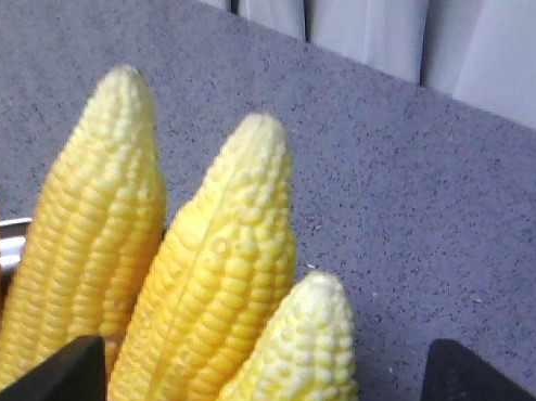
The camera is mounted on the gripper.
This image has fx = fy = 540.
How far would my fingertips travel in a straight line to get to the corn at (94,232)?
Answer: 76 millimeters
